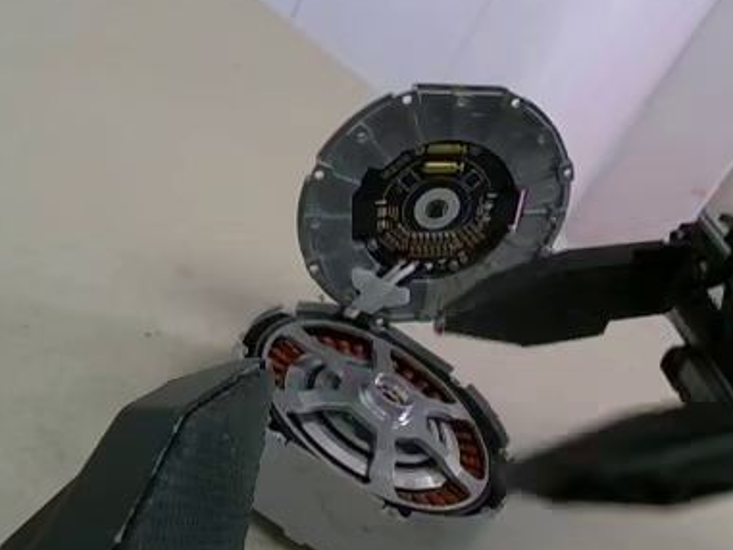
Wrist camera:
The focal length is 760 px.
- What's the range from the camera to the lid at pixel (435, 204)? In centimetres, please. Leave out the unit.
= 21.9
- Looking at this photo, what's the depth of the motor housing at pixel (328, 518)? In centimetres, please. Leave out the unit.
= 20.1
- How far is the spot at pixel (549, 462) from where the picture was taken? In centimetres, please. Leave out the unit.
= 16.6
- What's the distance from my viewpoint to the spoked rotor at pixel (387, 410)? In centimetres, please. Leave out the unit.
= 22.5
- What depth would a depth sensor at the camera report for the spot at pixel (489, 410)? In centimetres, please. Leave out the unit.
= 25.4
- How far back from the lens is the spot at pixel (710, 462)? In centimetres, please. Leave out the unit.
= 15.7
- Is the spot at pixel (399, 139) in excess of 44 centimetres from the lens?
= nope
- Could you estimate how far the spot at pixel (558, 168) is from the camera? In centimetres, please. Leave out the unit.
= 21.1
